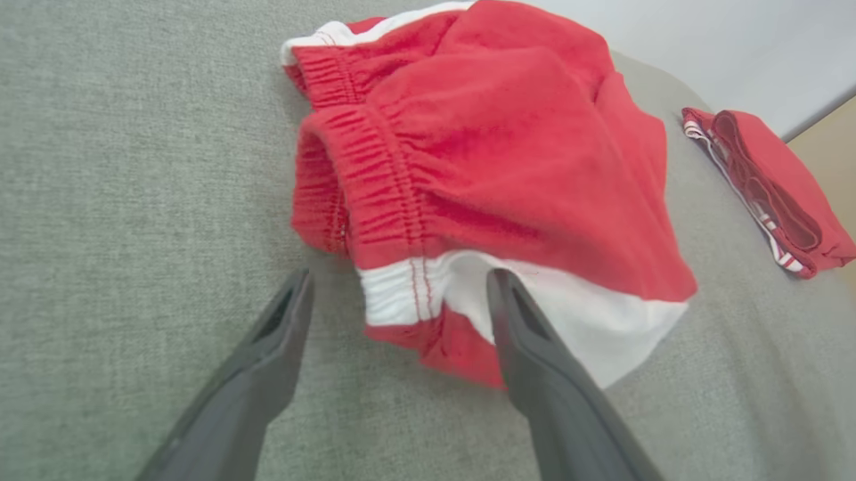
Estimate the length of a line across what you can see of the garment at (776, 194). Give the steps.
True span ≈ 16.5 cm
Opposite edges: (719, 113), (828, 268)
Span in the image = sqrt((828 - 719)^2 + (268 - 113)^2) = 189 px
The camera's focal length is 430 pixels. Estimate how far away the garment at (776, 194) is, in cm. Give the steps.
Distance = focal length * true span / span in the image = 430 * 16.5 / 189 = 37.5 cm
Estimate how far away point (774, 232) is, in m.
0.352
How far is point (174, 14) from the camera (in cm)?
18.6
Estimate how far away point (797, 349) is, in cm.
29.9
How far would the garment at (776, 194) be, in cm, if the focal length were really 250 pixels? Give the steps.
Distance = focal length * true span / span in the image = 250 * 16.5 / 189 = 21.8 cm
